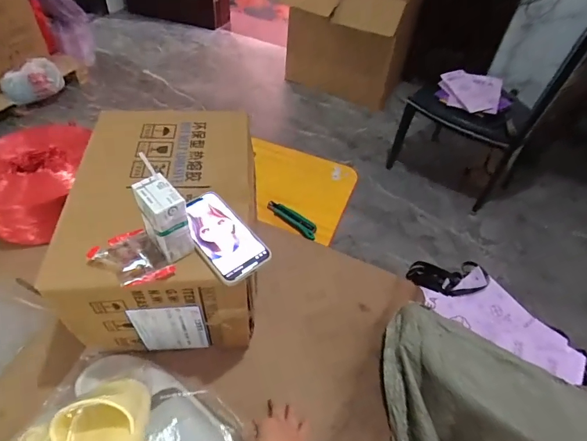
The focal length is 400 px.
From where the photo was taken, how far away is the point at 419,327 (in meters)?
0.695

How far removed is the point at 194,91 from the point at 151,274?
1974mm

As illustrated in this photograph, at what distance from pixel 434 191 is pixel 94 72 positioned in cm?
186.1

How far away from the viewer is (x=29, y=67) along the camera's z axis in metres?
1.850

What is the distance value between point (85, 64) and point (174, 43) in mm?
546

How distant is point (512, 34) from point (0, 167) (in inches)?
80.20

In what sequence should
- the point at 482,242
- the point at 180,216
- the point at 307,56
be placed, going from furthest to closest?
the point at 307,56 → the point at 482,242 → the point at 180,216

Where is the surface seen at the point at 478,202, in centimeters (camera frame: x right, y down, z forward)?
(78.6, -7.8, 168.7)

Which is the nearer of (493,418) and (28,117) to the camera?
(493,418)

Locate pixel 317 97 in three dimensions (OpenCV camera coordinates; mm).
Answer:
(128, -668, 2152)

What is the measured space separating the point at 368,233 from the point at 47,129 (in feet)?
4.147

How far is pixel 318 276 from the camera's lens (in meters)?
0.836

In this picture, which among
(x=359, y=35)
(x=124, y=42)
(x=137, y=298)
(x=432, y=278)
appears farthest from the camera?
(x=124, y=42)

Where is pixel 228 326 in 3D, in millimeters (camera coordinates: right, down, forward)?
(-105, 171, 639)

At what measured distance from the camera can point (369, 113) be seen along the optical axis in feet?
6.559

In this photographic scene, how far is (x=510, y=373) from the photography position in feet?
2.132

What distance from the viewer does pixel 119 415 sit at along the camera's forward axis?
494mm

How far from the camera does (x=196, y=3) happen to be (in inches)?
97.21

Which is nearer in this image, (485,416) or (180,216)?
(180,216)

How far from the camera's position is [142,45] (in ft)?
7.980

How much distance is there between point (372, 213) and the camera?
174.3cm

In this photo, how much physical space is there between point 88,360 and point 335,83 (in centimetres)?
176.1

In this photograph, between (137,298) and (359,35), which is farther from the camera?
(359,35)
